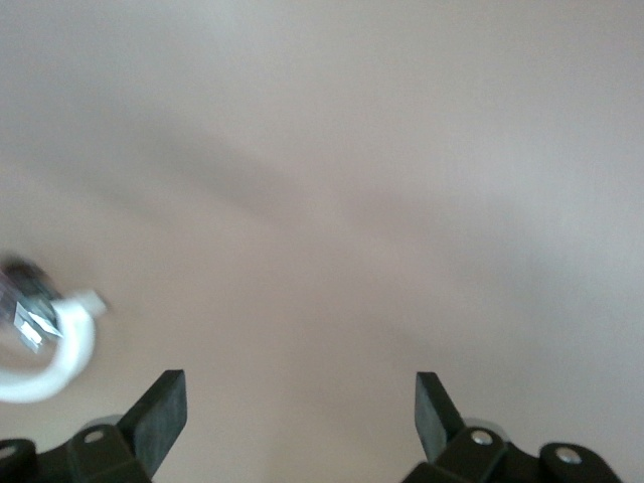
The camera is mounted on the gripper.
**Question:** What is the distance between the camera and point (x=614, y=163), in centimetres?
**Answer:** That's 29.1 cm.

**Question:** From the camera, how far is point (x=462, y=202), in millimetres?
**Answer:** 308 mm.

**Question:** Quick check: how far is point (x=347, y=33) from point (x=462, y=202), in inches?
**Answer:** About 6.0 in.

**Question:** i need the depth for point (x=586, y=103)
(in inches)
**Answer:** About 11.0 in from the camera.

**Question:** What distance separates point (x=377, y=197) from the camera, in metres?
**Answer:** Estimated at 0.311 m.

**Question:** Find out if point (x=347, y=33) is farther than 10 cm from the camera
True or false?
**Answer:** true

